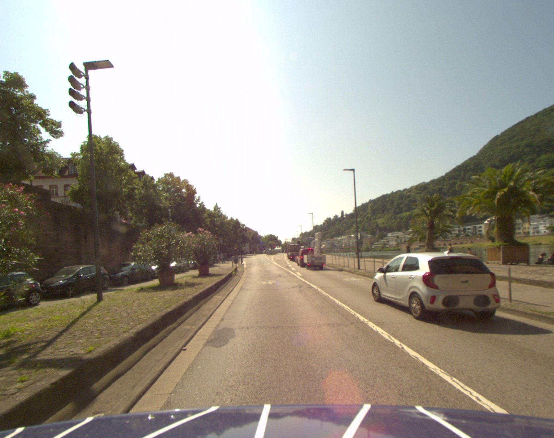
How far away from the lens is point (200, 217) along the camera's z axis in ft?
142

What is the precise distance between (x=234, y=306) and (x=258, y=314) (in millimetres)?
1529

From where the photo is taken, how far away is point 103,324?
556 cm

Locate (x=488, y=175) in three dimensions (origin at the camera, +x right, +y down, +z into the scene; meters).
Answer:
(10.95, -2.16, 16.11)

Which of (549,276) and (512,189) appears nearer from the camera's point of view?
(549,276)

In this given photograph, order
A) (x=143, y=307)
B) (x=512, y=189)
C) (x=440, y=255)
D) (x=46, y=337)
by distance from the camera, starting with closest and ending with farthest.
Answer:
1. (x=46, y=337)
2. (x=143, y=307)
3. (x=512, y=189)
4. (x=440, y=255)

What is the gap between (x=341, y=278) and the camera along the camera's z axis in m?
18.6

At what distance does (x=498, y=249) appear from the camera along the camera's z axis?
1590 cm

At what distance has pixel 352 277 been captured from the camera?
18944mm

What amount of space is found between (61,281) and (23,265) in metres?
10.6

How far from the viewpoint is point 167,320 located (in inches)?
227

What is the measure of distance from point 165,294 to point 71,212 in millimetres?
12283

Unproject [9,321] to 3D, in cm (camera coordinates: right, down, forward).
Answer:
(-665, 252, 685)

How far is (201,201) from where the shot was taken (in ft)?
148

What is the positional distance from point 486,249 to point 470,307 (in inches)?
544

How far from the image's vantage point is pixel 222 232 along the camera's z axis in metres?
58.9

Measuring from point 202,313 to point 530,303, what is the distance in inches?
354

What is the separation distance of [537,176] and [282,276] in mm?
14941

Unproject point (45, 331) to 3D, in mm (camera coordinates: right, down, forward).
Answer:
(-4510, 2174, 5367)

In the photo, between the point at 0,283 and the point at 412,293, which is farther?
the point at 412,293

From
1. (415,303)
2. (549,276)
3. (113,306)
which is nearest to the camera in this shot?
(415,303)

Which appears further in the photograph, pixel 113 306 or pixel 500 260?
pixel 500 260

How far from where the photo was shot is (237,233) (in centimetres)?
7397
